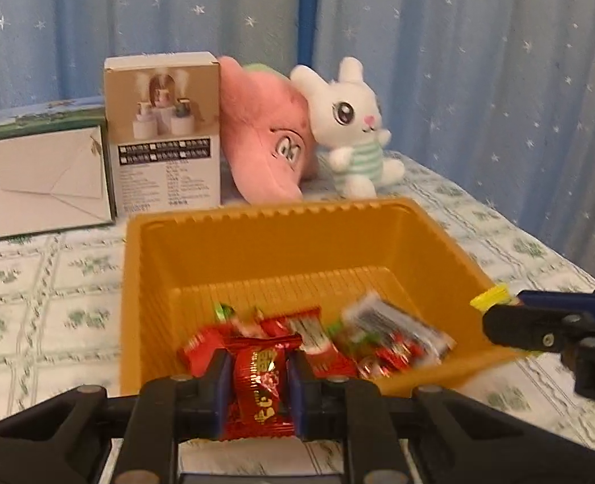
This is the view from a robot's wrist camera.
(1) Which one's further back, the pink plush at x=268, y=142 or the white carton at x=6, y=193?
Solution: the pink plush
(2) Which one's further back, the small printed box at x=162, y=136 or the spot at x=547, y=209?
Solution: the spot at x=547, y=209
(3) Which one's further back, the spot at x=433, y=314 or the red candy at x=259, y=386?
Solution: the spot at x=433, y=314
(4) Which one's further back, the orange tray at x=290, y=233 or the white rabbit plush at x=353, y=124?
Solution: the white rabbit plush
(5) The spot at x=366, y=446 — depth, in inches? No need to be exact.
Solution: ~3 inches
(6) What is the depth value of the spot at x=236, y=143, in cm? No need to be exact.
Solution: ~53 centimetres
